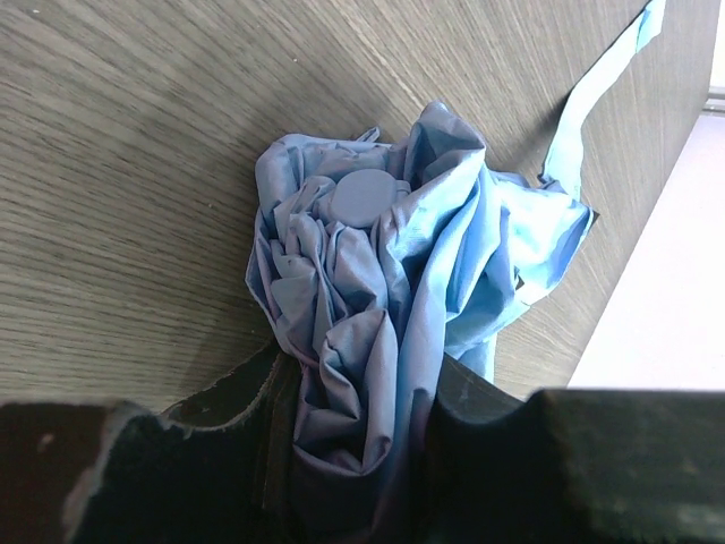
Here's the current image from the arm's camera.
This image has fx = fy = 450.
From the lens, the surface at (598, 481) is about 3 centimetres away.
Along the camera's viewing axis, the umbrella @ (374, 283) is 10 centimetres out.
Seen from the camera, the surface at (651, 280) lies at a depth of 64 centimetres.
